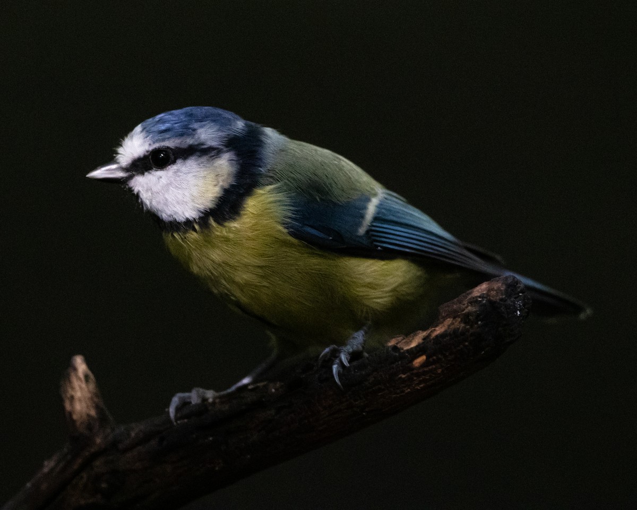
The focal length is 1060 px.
Question: Figure out the length of the bird at (297,236).
Answer: 4.1 inches

Question: How far from the camera would you say the bird at (297,236) is?
Answer: 8.7 inches

